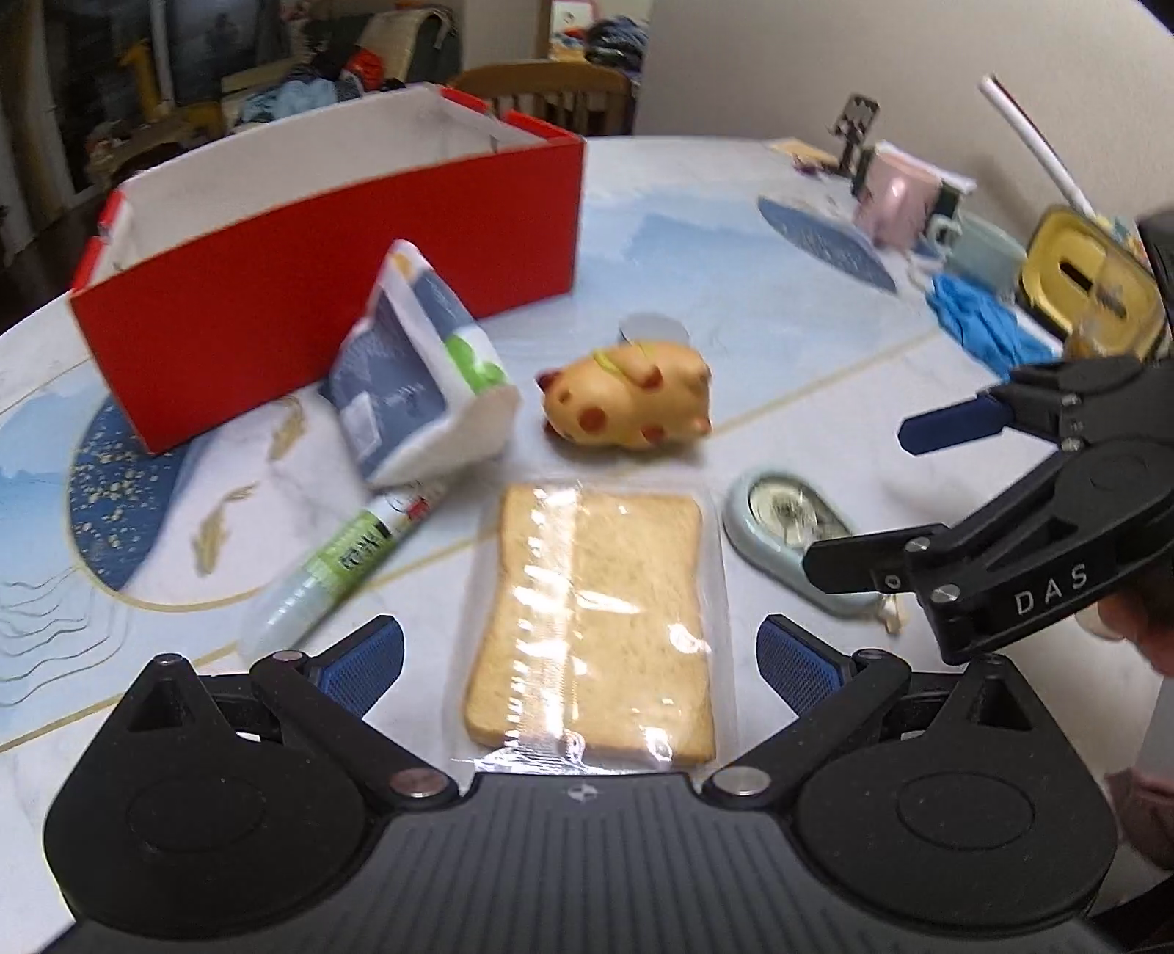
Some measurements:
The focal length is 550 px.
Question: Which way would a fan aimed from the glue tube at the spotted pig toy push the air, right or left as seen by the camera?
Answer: Right

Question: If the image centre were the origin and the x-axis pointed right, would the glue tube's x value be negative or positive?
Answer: Negative

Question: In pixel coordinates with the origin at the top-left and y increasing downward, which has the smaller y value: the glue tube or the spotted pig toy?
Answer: The spotted pig toy

